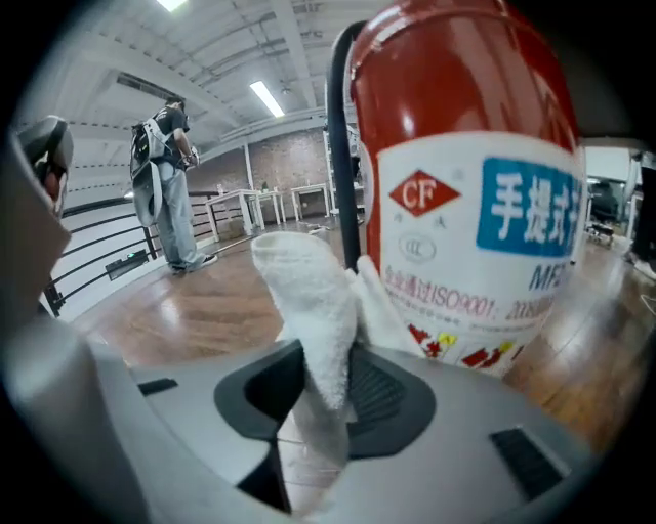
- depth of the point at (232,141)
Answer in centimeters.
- Approximately 338.7 cm.
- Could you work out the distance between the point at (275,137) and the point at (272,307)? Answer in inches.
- Looks like 185.8 in.
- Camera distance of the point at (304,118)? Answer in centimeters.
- Somewhere near 307.8 cm.
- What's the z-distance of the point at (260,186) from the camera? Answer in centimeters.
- The point at (260,186) sits about 392.1 cm away.
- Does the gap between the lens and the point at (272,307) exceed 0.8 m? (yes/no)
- No.
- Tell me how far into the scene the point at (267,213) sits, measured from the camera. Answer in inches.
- Maybe 162.1 in.
